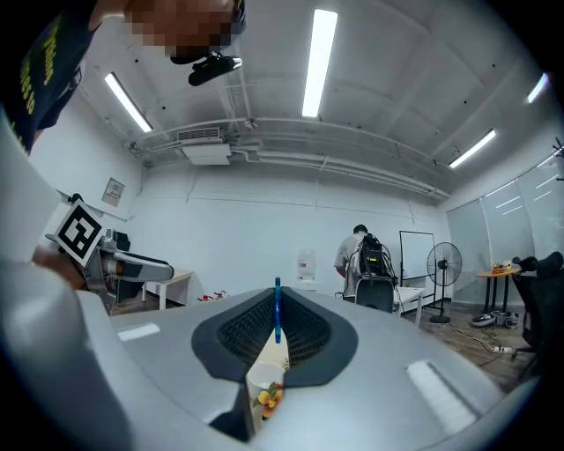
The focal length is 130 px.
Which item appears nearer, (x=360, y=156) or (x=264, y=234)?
(x=264, y=234)

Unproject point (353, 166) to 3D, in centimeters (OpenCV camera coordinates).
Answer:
(129.3, -101.7, 213.0)

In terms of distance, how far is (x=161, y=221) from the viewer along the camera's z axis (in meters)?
2.210

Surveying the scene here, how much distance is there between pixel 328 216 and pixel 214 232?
2054mm

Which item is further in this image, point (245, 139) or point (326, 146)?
point (326, 146)

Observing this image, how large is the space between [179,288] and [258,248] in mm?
1685

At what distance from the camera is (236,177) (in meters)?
2.517

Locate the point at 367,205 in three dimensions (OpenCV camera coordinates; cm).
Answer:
(177.0, -36.5, 246.2)

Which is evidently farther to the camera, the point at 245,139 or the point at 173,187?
the point at 173,187

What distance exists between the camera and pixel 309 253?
76.28 inches

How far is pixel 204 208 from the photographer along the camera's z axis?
231.8cm

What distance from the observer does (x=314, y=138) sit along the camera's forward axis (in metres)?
2.135

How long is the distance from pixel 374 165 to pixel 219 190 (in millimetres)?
3366

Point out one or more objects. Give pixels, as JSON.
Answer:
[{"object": "stick", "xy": [276, 308]}, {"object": "cup", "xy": [263, 376]}]

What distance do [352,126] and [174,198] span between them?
13.197 feet

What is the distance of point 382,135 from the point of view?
2.145 meters

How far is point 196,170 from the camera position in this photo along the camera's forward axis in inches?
100.16

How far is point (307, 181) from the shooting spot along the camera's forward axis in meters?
2.542
